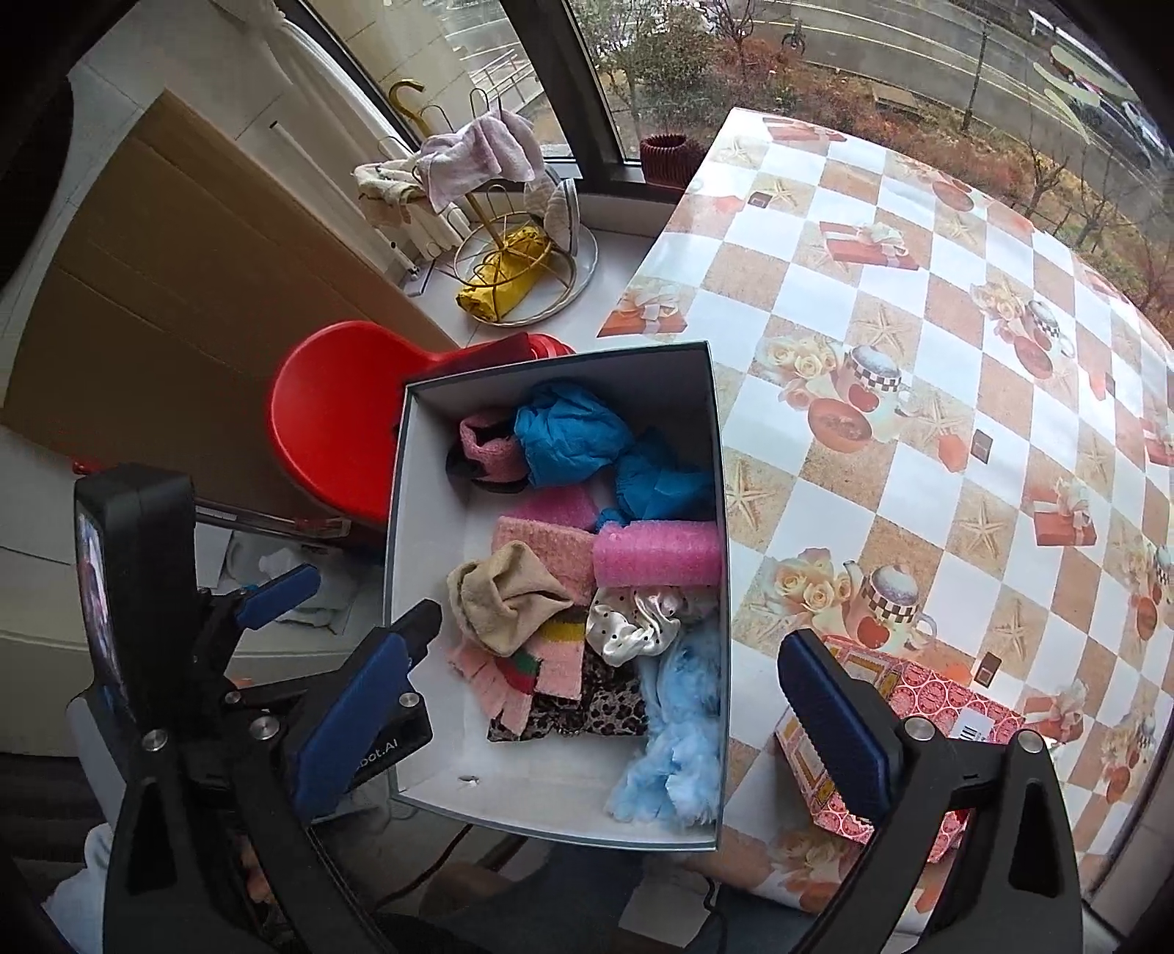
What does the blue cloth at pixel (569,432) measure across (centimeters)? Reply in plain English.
It measures about 6.3 cm.
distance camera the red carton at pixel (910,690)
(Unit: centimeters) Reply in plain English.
13.3 cm.
